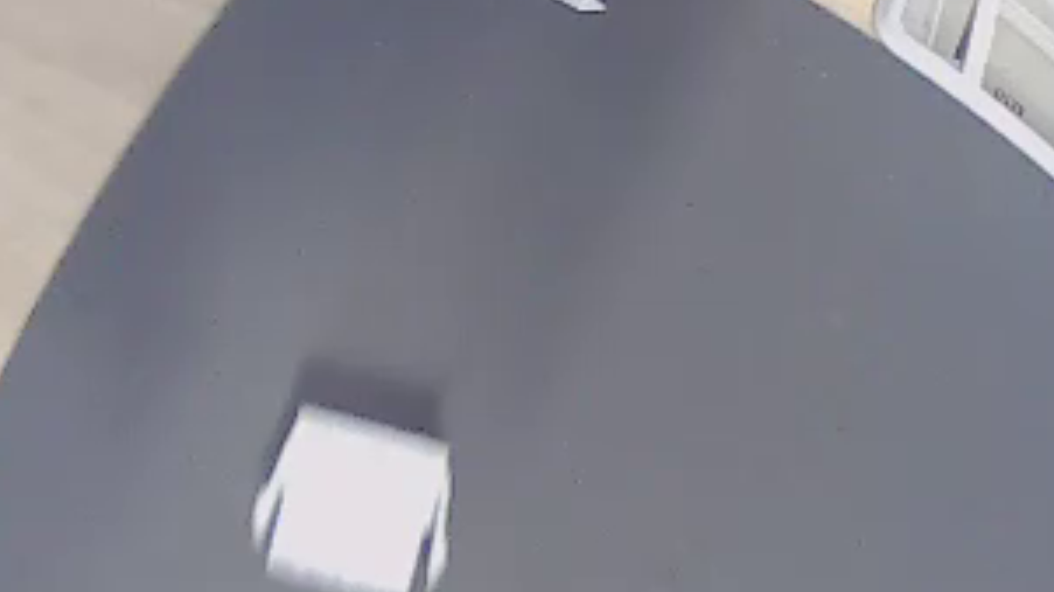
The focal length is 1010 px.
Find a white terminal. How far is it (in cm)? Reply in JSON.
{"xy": [355, 506], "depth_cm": 15.8}
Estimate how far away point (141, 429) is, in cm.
16.4
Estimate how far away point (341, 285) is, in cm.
16.8
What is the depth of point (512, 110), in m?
0.17
